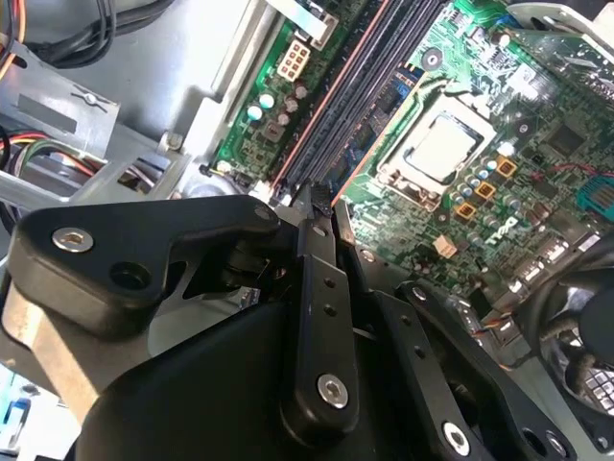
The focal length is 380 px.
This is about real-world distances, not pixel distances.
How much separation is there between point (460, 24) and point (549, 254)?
7.16 inches

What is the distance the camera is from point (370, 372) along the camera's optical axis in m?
0.081

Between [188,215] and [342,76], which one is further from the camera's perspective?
[342,76]

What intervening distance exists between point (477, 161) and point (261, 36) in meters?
0.154

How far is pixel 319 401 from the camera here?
2.37 inches

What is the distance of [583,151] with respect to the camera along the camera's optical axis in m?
0.245

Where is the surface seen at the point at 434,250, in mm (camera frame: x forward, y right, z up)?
(283, 96, -15)

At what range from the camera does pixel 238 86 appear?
0.228 meters

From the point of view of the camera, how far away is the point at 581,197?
0.258 meters

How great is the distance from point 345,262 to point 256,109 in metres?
0.129

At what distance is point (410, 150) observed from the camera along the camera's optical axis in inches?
9.33

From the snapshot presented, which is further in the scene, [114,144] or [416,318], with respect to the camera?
[114,144]

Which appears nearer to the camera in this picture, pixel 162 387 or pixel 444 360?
pixel 162 387

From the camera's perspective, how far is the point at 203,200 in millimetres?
103

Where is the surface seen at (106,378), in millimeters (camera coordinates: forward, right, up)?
(62, -33, -25)

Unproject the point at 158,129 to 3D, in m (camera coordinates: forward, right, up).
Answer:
(0.246, -0.096, 0.065)

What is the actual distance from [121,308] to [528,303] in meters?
0.254

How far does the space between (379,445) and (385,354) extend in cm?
2.2

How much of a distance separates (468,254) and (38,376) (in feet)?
0.909

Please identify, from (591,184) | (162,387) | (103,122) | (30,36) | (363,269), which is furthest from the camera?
(591,184)

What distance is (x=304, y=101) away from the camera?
0.216 metres

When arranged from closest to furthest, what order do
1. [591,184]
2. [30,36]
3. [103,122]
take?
[103,122] < [30,36] < [591,184]

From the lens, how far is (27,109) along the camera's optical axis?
18.0 cm
